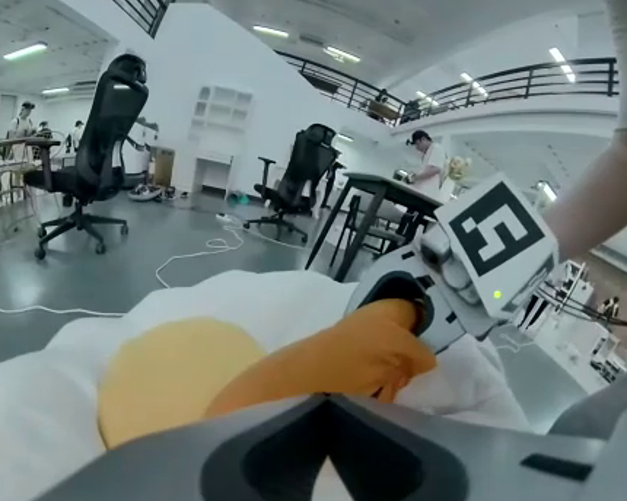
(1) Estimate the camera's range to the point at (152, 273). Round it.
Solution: 1.1 m
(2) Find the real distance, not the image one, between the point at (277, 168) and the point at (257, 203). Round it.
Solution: 0.7 m
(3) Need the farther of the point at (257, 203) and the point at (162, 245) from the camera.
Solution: the point at (257, 203)
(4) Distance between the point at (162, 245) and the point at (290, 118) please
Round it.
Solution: 3.5 m
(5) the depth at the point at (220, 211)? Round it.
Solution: 2.7 m
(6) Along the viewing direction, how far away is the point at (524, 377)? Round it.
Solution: 0.9 m
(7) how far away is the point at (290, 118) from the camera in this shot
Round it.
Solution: 3.9 m
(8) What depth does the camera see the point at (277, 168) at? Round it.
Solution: 3.9 m
